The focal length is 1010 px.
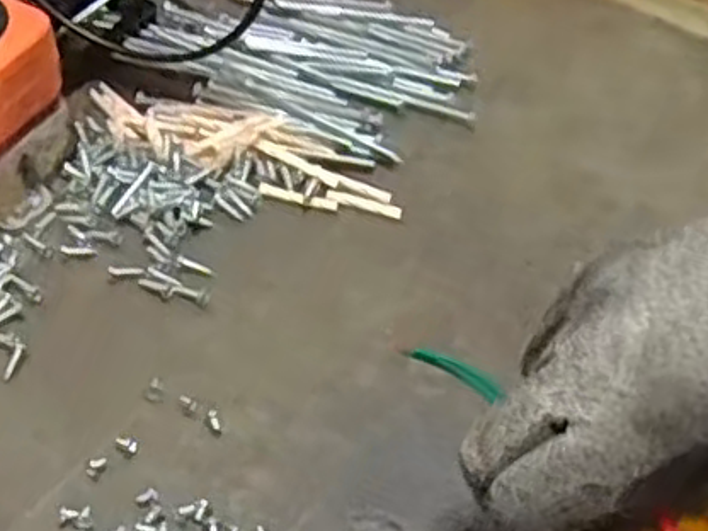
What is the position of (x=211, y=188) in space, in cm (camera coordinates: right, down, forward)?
(-5.6, -3.0, 39.9)

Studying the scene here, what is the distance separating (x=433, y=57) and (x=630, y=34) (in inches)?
3.66

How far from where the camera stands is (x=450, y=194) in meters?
0.413

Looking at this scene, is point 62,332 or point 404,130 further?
point 404,130

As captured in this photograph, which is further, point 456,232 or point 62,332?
point 456,232

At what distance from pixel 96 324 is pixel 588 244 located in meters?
0.187

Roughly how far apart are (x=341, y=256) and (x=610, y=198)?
0.112 m

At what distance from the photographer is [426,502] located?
12.61 inches

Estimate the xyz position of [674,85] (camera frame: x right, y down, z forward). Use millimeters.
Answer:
(136, -76, 462)

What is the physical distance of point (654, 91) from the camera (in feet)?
1.506

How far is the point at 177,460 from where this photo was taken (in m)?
0.323

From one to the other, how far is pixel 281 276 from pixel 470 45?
15.0cm

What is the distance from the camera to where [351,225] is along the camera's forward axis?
0.398 metres

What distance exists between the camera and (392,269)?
1.263 ft

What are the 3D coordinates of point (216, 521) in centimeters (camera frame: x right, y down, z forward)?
(-4.2, 7.9, 30.6)

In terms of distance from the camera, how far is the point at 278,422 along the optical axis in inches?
13.29

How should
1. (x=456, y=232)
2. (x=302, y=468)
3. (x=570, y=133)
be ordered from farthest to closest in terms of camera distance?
1. (x=570, y=133)
2. (x=456, y=232)
3. (x=302, y=468)

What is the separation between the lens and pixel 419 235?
39.5 centimetres

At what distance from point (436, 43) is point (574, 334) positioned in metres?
0.238

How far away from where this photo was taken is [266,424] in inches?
13.24

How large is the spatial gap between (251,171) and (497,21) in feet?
0.475

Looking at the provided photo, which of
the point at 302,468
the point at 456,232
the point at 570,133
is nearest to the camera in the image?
the point at 302,468

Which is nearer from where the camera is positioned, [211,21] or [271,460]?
[271,460]
